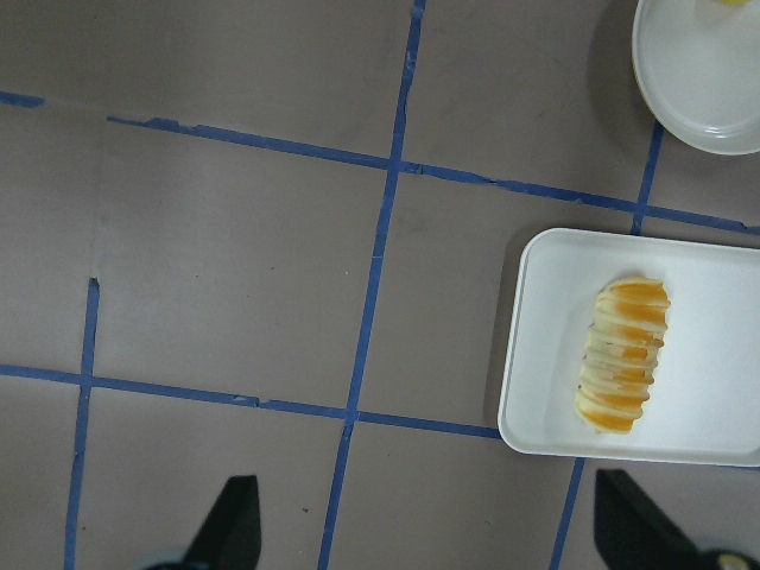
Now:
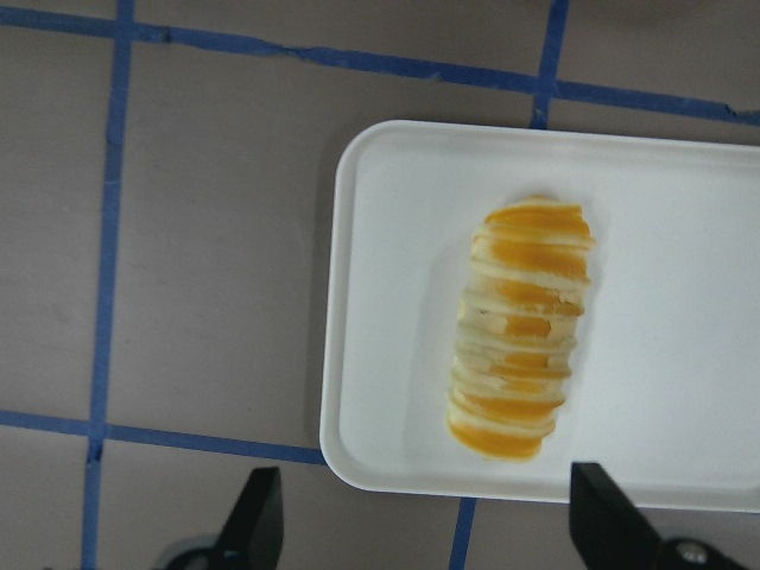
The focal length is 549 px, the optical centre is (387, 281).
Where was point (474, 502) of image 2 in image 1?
[583, 460]
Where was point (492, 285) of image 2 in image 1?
[615, 328]
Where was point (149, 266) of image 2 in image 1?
[395, 310]
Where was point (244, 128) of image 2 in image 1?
[462, 228]
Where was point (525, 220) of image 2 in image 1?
[636, 290]
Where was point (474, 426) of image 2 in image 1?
[599, 411]
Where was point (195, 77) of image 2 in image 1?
[436, 196]
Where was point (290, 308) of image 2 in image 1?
[480, 337]
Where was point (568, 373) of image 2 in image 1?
[652, 381]
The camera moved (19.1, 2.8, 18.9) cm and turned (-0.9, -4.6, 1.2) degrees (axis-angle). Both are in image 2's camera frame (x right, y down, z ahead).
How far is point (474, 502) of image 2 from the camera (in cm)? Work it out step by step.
Match in image 1: (583, 460)
Lens distortion: small
With the camera's turn undone = (583, 460) rotated by (0.9, 4.6, -1.2) degrees = (637, 452)
Disparity in x = 637 - 474 = 163 px
Pixels from centre = 637 - 387 = 250 px
Depth = (focal length × move right - pixels from centre × move ahead) / disparity = (549 × 19.1 - 250 × 18.9) / 163 = (10485.9 - 4725) / 163 = 5760.9 / 163 = 35.3 cm
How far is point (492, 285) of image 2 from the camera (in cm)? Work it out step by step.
Match in image 1: (615, 328)
Lens distortion: small
With the camera's turn undone = (615, 328) rotated by (0.9, 4.6, -1.2) degrees = (669, 316)
Disparity in x = 669 - 492 = 177 px
Pixels from centre = 669 - 387 = 282 px
Depth = (focal length × move right - pixels from centre × move ahead) / disparity = (549 × 19.1 - 282 × 18.9) / 177 = (10485.9 - 5329.8) / 177 = 5156.1 / 177 = 29.1 cm
